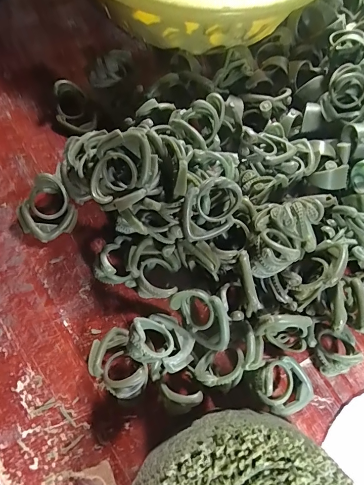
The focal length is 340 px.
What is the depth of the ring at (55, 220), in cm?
21.2
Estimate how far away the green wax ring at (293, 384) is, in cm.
18.8
